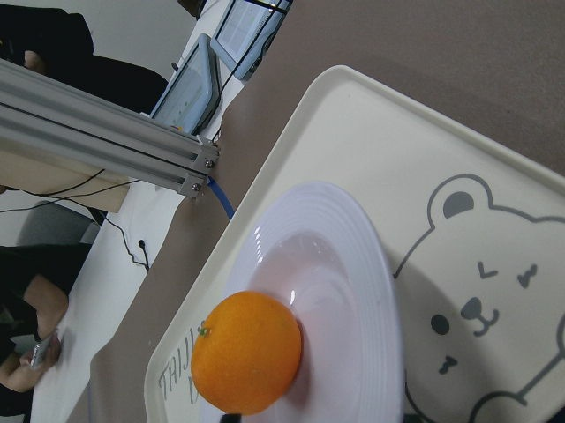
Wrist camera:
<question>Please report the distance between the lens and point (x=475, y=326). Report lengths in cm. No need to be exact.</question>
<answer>19 cm</answer>
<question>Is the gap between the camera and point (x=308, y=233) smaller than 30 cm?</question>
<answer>Yes</answer>
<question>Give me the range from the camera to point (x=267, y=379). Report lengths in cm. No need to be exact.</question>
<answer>20 cm</answer>
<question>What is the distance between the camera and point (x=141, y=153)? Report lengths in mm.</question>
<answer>416 mm</answer>
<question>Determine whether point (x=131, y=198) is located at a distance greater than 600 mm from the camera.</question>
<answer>Yes</answer>
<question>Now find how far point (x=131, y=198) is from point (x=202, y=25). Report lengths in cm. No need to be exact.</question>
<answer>47 cm</answer>
